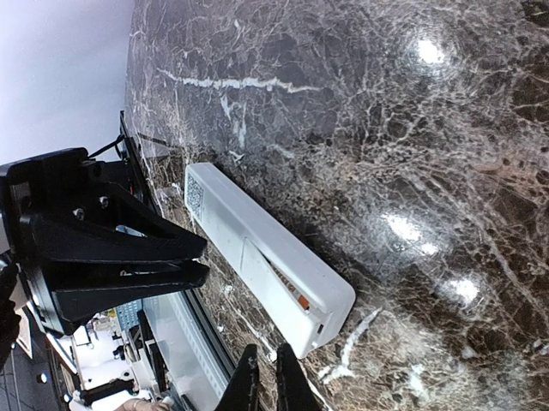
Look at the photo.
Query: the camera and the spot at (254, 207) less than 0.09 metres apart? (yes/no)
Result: No.
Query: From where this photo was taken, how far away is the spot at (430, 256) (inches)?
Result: 3.5 inches.
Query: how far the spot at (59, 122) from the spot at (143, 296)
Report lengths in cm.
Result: 61.4 centimetres.
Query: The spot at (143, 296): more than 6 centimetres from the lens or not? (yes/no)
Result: Yes.
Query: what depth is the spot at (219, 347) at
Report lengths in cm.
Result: 28.4 centimetres.
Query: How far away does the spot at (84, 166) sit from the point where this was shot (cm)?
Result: 14.3 centimetres.
